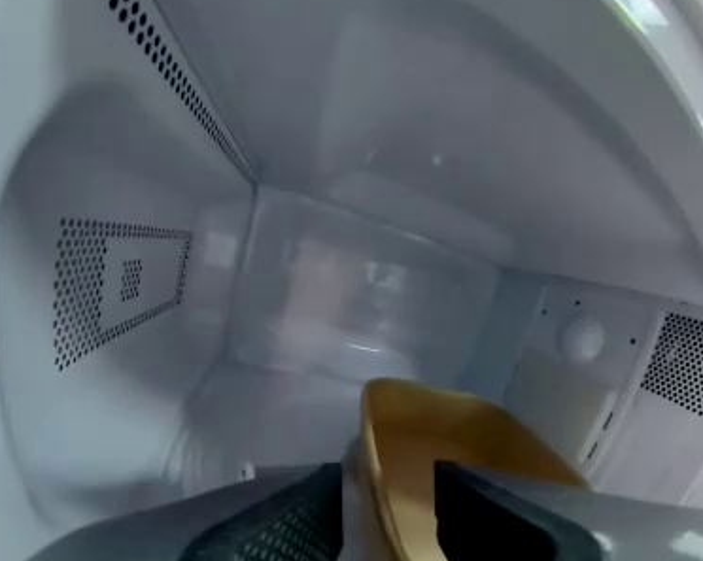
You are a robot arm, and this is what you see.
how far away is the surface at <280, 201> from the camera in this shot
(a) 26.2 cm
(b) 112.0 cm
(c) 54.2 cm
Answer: a
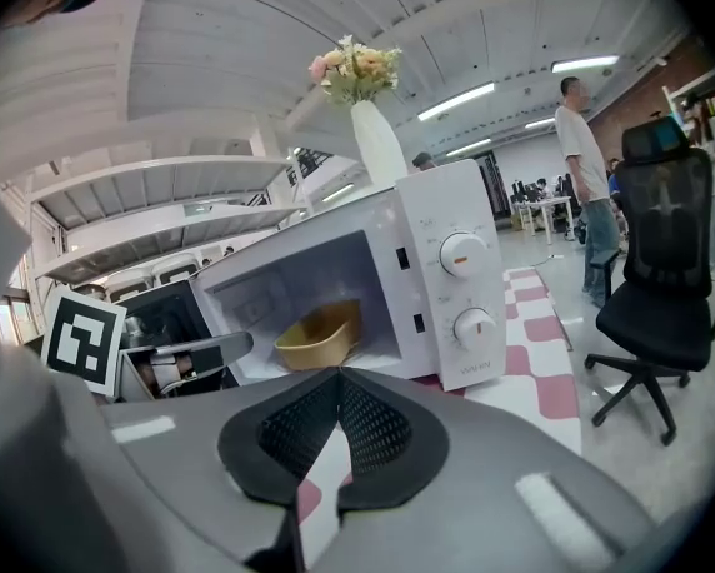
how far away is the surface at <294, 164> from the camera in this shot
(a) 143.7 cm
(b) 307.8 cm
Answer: a
